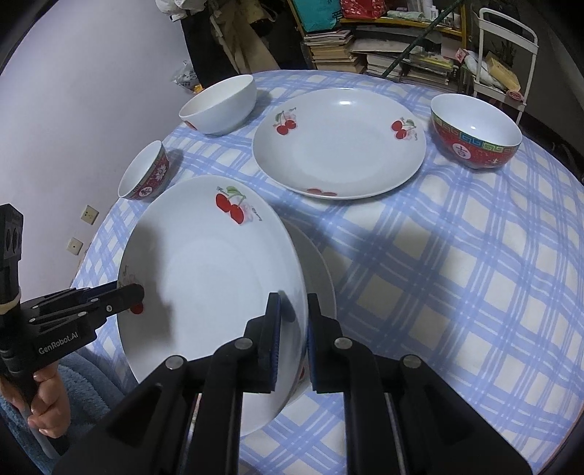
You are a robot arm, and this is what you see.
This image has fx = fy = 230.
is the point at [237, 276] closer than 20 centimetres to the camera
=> yes
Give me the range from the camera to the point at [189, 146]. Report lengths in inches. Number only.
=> 13.6
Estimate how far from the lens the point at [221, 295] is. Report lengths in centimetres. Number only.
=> 15.3
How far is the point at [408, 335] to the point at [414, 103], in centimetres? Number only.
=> 28.6
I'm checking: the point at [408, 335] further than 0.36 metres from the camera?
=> no
